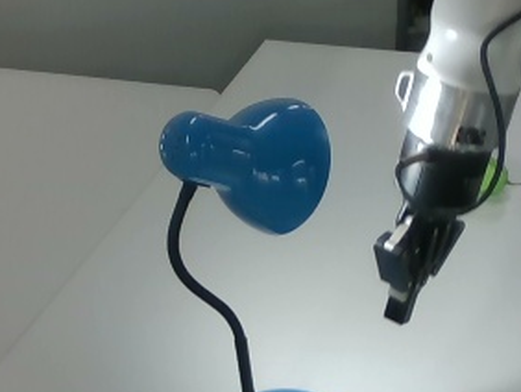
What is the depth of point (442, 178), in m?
0.935
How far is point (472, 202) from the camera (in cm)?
96.0
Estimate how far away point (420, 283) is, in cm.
101.9
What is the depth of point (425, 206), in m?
0.949
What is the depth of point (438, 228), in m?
0.973
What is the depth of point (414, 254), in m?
0.986
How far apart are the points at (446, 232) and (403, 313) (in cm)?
8.6
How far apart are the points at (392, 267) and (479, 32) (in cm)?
20.8
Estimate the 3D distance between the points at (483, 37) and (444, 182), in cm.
12.2
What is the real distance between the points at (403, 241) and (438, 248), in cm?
5.3
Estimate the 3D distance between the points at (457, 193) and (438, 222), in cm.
5.1
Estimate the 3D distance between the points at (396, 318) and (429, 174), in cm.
14.9
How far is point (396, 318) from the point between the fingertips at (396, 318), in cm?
1.4
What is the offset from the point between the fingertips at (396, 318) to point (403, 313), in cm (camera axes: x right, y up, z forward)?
0.5, 0.5, -1.4
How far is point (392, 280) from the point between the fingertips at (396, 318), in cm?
5.8
